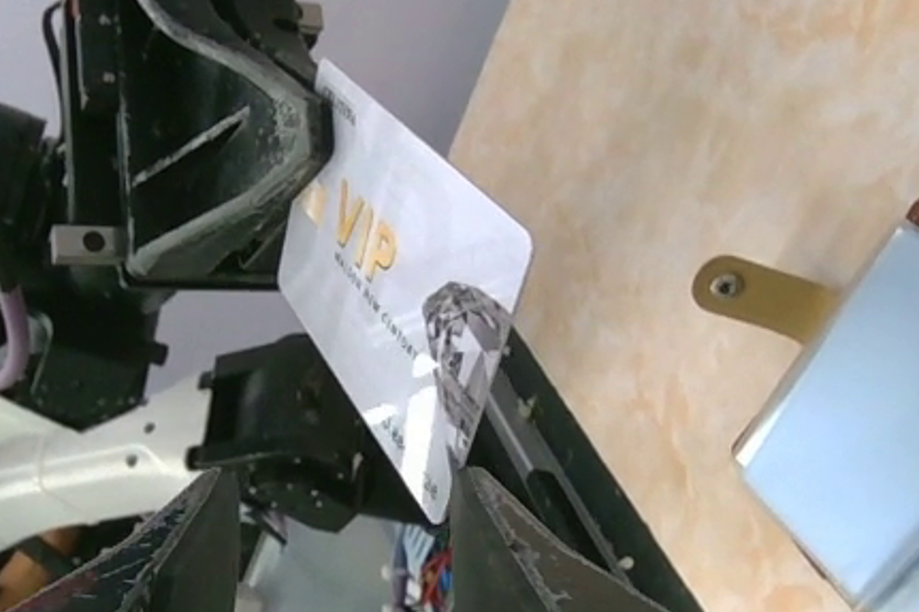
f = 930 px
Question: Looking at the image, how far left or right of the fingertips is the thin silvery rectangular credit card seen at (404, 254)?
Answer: right 1.0cm

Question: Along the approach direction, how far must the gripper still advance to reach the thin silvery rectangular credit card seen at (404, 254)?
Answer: 4.1cm

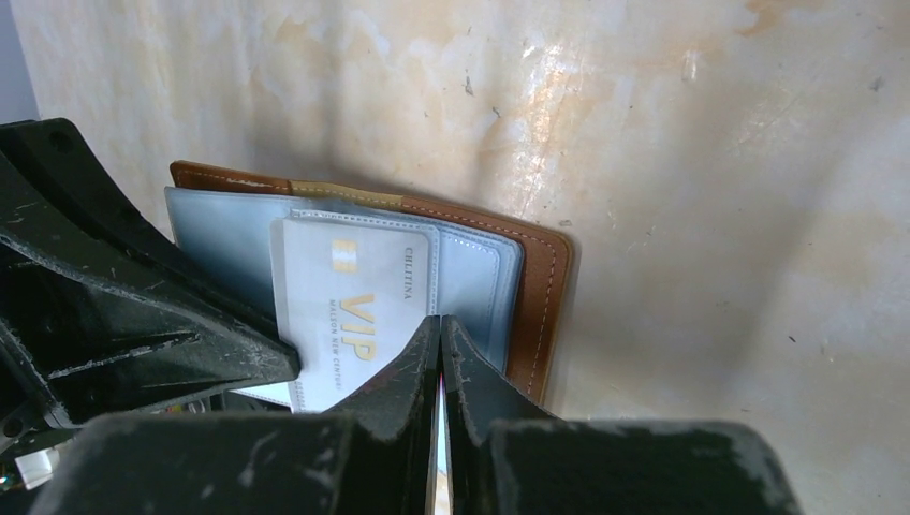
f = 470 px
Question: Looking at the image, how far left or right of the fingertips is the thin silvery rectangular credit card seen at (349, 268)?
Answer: left 3.2cm

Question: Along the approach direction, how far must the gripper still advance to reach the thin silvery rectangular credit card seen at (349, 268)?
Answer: 1.8cm

